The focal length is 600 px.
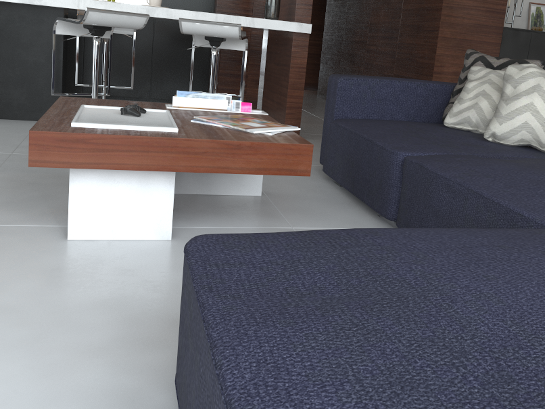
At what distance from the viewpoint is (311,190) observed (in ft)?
8.72

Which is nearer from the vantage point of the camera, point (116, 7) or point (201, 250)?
point (201, 250)

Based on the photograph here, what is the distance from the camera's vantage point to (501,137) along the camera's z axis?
2348mm

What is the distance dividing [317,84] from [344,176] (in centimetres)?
565

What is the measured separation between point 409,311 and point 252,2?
460 centimetres

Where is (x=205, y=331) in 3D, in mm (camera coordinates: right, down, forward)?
(-81, 154, 750)

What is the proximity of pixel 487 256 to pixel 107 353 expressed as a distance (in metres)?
0.76

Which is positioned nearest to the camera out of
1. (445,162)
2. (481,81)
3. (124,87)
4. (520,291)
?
(520,291)

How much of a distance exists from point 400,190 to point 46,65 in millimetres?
2515

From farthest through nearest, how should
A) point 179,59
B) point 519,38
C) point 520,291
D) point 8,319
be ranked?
point 179,59, point 519,38, point 8,319, point 520,291

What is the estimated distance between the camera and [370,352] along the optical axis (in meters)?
0.69

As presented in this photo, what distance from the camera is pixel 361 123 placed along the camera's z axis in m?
2.64

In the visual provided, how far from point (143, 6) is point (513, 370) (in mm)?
3293

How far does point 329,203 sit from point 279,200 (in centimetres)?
21

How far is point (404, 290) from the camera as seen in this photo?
2.82 feet

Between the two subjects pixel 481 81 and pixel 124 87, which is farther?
pixel 124 87

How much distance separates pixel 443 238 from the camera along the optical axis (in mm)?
1106

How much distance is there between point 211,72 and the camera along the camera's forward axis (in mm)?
3772

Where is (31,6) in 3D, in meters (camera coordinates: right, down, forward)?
(-1.44, -1.18, 3.53)

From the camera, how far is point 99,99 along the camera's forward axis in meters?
2.36

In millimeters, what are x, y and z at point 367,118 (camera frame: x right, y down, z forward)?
(472, -424, 2924)

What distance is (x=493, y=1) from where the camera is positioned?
4.42m

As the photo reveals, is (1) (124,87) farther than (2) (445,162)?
Yes
